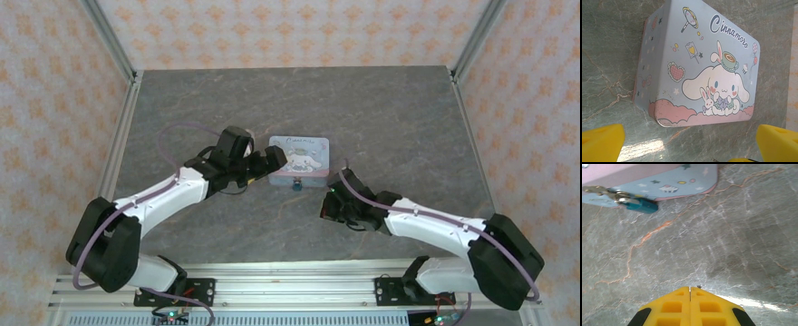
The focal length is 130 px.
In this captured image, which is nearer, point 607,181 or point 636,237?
point 607,181

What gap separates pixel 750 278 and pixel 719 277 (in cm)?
2.9

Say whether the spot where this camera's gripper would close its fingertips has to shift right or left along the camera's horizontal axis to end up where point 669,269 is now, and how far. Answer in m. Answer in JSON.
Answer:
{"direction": "left", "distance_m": 0.026}

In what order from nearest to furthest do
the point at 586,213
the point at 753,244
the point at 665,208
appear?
the point at 753,244, the point at 665,208, the point at 586,213

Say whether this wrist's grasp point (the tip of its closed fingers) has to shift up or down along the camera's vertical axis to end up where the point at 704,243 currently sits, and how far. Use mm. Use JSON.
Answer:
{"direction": "up", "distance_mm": 36}

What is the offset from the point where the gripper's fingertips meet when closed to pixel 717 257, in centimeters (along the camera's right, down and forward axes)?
(2.5, -2.2, 3.6)

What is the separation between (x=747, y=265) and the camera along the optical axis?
0.12 metres

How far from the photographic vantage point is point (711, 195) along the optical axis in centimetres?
12.8

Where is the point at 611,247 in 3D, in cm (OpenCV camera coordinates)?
(-12.7, 0.6, 20.6)

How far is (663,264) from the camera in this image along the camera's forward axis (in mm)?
161

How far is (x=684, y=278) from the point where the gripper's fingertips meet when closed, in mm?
56

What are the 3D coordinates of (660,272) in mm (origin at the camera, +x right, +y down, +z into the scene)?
(-38, 35, 164)

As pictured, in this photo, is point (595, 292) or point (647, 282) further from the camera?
point (595, 292)

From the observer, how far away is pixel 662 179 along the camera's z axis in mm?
95

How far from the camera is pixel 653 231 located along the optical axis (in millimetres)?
164

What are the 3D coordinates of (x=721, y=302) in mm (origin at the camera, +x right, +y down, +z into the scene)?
(16, 31, 69)

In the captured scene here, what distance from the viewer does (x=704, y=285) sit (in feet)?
0.45

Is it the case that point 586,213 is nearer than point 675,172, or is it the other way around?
point 675,172

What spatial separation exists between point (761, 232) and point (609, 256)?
0.706ft

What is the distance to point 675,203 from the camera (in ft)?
0.48

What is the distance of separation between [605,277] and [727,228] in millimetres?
214

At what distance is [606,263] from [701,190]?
19.2cm

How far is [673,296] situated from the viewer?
0.249 feet

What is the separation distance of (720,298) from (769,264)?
0.207 ft

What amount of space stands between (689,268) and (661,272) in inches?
1.59

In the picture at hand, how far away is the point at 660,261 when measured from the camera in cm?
16.2

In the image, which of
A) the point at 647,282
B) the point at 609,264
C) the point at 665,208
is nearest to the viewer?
the point at 665,208
